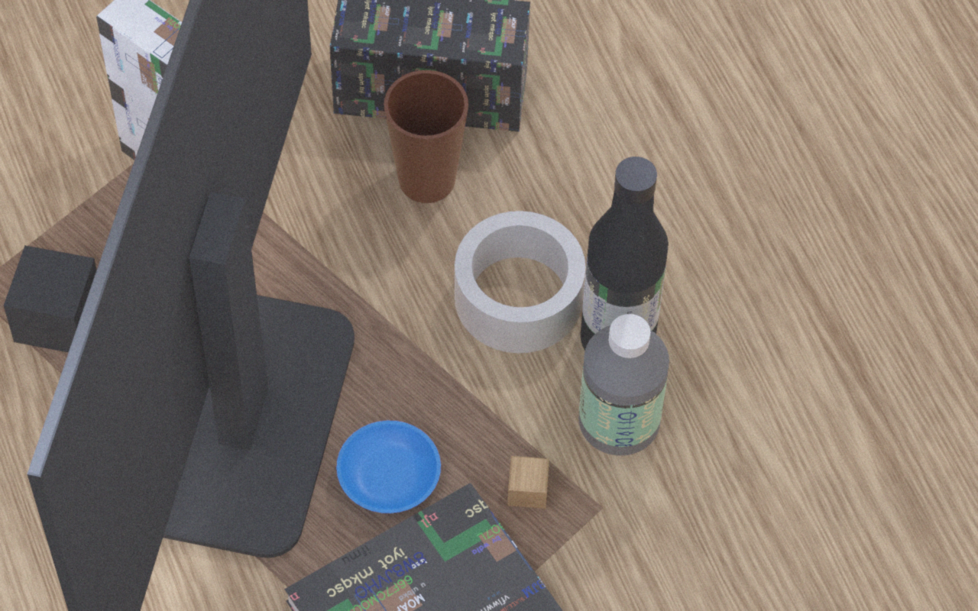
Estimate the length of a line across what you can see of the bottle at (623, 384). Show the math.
Physical size ~ 6.3 cm
Edge pixels: (582, 379), (665, 390)
Size in pixels = sqrt((665 - 582)**2 + (390 - 379)**2) = 84 px
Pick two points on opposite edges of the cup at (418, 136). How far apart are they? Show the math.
Physical size ~ 5.7 cm
Edge pixels: (390, 136), (462, 136)
Size in pixels = 462 - 390 = 72 px
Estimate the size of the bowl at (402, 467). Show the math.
Physical size ~ 7.9 cm
Edge pixels: (337, 467), (440, 467)
Size in pixels = 440 - 337 = 103 px
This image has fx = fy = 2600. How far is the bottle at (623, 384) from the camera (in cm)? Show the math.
Depth = focal length * physical size / size in pixels = 2600 * 6.3 / 84 = 195.0 cm
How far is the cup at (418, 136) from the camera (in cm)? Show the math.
Depth = focal length * physical size / size in pixels = 2600 * 5.7 / 72 = 205.8 cm
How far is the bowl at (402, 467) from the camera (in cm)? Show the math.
Depth = focal length * physical size / size in pixels = 2600 * 7.9 / 103 = 199.4 cm
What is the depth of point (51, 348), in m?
2.050
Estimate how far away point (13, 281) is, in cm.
201.7
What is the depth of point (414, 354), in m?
2.053
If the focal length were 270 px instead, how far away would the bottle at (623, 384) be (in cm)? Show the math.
Depth = focal length * physical size / size in pixels = 270 * 6.3 / 84 = 20.2 cm
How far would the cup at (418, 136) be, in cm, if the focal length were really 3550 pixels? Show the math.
Depth = focal length * physical size / size in pixels = 3550 * 5.7 / 72 = 281.0 cm
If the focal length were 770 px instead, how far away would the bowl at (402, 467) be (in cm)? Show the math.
Depth = focal length * physical size / size in pixels = 770 * 7.9 / 103 = 59.1 cm
